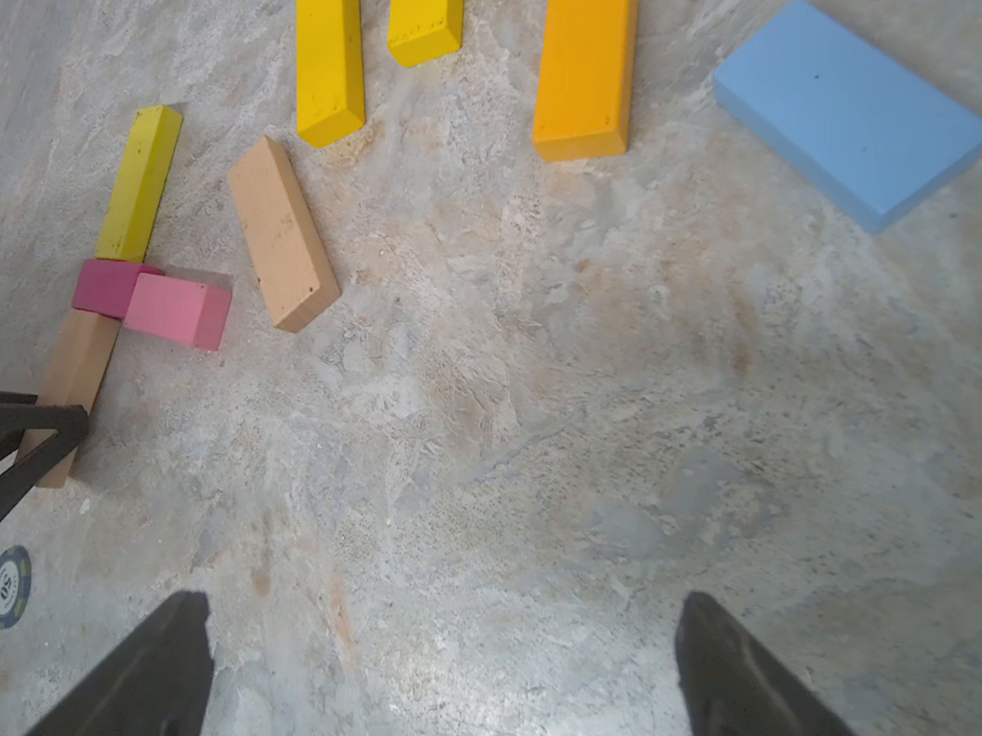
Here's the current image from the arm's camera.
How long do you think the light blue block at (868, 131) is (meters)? 0.061 m
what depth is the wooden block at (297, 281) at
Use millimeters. 237 mm
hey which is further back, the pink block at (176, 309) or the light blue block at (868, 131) the pink block
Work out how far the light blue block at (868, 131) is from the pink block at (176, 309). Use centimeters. 27.7 cm
